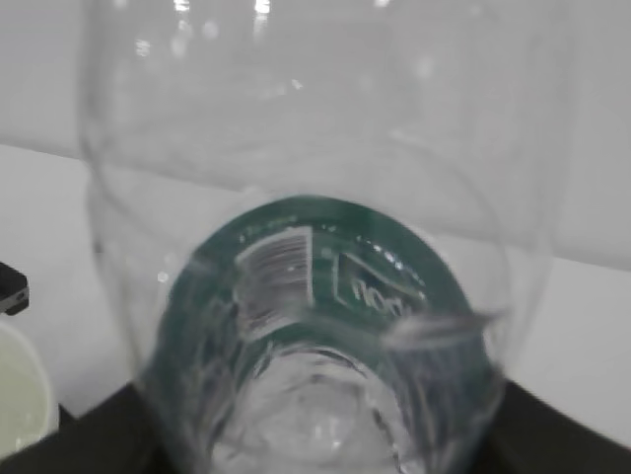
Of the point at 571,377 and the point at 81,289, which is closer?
the point at 571,377

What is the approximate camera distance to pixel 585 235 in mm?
426

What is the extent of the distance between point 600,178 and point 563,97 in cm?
7.6

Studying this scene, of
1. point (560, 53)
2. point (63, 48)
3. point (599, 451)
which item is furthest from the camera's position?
point (63, 48)

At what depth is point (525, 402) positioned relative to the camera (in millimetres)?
76

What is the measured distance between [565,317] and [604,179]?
122 millimetres

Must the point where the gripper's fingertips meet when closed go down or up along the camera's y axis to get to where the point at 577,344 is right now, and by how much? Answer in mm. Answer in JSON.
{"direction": "down", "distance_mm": 59}

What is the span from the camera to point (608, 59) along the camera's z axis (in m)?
0.35

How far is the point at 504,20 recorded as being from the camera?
0.36 metres

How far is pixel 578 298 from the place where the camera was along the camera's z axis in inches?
14.62

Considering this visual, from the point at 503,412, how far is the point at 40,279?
437 mm

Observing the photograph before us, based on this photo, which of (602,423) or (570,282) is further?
(570,282)

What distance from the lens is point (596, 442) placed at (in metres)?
0.06

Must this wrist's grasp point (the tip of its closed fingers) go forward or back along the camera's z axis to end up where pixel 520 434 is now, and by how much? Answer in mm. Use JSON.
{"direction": "back", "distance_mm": 55}

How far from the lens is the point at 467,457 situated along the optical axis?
73mm

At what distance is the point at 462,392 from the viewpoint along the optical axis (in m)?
0.08

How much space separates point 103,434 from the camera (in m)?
0.07

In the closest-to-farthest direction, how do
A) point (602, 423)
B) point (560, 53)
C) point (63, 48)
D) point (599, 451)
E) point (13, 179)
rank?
point (599, 451) < point (602, 423) < point (560, 53) < point (13, 179) < point (63, 48)

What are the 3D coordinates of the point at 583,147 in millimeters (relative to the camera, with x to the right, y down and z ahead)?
(211, -57, 388)

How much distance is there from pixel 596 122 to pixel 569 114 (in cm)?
2.1

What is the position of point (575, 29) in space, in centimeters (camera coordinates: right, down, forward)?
(18.3, -13.5, 34.7)

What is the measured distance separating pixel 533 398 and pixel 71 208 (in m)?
0.54

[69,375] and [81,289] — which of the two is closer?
[69,375]

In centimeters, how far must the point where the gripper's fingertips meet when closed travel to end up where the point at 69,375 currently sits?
27.3

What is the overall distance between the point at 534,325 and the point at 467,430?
308 millimetres

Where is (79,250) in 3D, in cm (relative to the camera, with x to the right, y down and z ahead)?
(-22.4, 2.9, 45.7)

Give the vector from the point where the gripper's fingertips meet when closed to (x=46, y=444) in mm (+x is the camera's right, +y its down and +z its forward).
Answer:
(-35, 5, -56)
